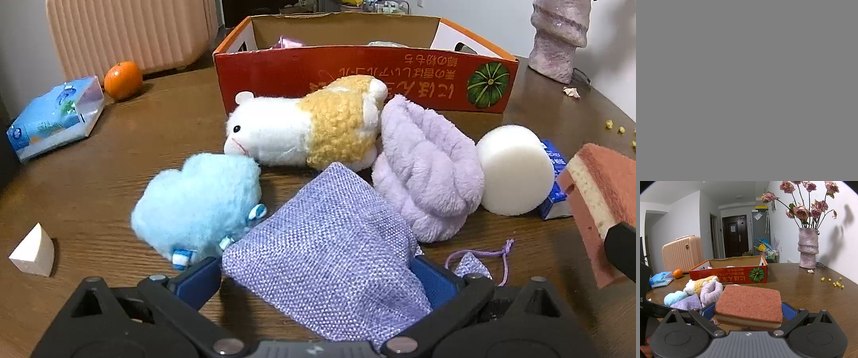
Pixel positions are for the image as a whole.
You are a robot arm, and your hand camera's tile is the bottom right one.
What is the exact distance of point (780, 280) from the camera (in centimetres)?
40.0

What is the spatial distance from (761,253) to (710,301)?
2.63 metres

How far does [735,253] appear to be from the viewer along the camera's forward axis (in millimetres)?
4862

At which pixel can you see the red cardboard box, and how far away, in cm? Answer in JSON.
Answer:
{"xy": [728, 275], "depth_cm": 37.8}

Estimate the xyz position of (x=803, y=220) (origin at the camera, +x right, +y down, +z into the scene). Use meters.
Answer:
(0.286, -0.315, 0.419)

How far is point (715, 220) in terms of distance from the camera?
356.4 centimetres

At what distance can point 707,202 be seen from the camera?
2539mm

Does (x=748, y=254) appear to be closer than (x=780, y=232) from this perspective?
No

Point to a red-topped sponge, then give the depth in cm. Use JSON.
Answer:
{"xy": [749, 300], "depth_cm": 14.0}

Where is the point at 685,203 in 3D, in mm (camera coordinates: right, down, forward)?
(-1992, -2359, 1987)

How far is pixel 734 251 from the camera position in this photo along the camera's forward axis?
4807 mm

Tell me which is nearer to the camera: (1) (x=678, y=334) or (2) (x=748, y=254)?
(1) (x=678, y=334)

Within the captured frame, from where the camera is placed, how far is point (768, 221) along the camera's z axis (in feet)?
8.76

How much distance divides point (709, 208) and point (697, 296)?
3.79m

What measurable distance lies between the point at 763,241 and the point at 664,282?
2.48 meters

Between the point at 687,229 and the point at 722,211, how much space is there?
2.52m

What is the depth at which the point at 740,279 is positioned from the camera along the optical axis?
0.39 meters

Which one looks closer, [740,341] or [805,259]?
[740,341]

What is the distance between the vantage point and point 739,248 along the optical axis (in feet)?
15.63
